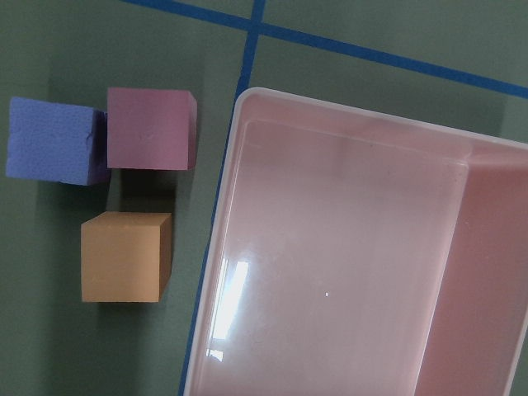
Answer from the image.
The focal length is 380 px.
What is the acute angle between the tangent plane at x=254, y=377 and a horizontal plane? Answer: about 1°
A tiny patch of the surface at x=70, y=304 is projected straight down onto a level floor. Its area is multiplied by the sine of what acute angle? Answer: about 90°
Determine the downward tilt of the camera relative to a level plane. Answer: about 81°
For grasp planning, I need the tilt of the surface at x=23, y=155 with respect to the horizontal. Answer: about 1°
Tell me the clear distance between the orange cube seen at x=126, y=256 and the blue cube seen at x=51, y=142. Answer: about 28 mm
